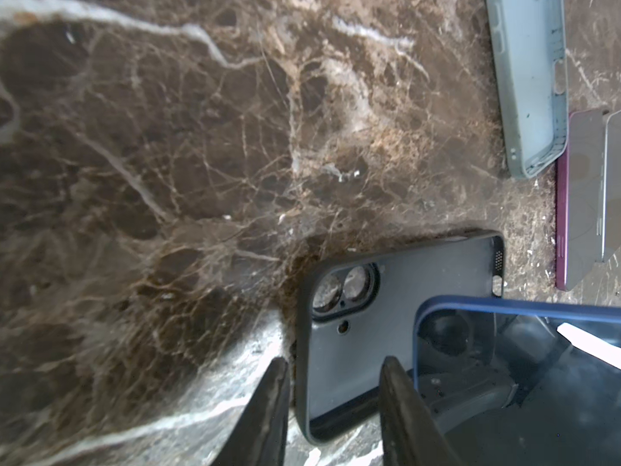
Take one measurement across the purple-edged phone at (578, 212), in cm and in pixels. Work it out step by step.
True size ≈ 14.4 cm
Opposite edges: (576, 284), (583, 112)
Size in pixels = sqrt((583 - 576)^2 + (284 - 112)^2) = 172 px
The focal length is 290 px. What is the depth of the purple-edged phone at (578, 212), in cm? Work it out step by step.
Depth = focal length * true size / size in pixels = 290 * 14.4 / 172 = 24.3 cm
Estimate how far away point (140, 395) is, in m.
0.092
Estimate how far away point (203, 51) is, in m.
0.094
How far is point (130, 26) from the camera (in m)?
0.083
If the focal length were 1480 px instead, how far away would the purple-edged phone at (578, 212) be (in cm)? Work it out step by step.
Depth = focal length * true size / size in pixels = 1480 * 14.4 / 172 = 123.9 cm
